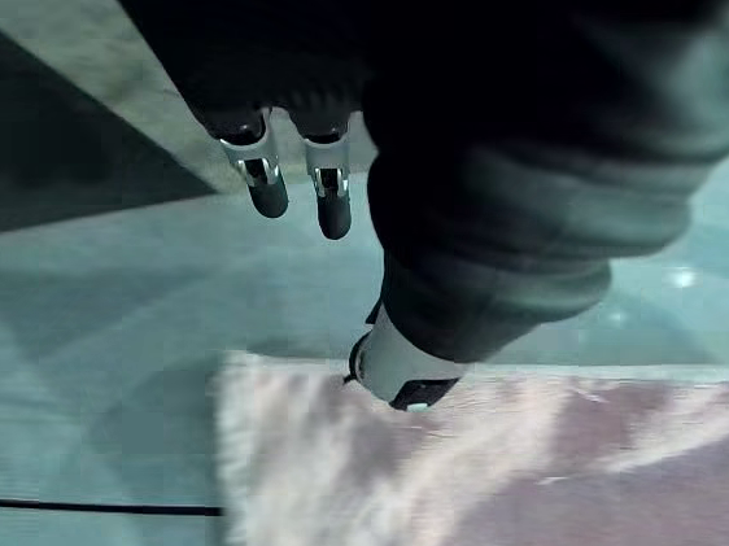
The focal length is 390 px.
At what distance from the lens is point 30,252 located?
0.286m

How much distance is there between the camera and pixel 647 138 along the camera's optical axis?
4.7 centimetres

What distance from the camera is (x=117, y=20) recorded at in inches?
6.37

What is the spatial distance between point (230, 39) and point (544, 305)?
0.251 feet

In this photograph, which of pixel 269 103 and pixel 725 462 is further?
pixel 725 462

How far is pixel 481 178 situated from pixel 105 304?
0.931 ft

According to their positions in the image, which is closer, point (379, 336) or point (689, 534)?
point (379, 336)

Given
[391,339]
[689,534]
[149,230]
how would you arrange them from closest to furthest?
[391,339]
[689,534]
[149,230]

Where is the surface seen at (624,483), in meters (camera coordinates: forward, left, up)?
(0.208, -0.144, -0.117)

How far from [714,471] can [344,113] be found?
0.876 feet

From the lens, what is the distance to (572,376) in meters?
0.219

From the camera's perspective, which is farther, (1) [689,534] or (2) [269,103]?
(1) [689,534]

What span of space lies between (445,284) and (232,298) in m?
0.204

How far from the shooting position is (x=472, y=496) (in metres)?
0.217

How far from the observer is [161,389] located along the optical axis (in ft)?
0.807

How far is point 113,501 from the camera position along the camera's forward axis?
239mm

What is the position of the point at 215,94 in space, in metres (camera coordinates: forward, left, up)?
(0.092, 0.034, 0.041)

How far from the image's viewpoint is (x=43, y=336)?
0.270 metres

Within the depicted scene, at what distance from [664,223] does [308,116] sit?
0.082 metres

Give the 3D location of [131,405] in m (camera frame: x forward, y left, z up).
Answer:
(0.248, 0.145, -0.083)

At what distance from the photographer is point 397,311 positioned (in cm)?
8.6

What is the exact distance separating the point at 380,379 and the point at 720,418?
22.0cm

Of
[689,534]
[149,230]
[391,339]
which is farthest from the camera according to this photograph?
[149,230]
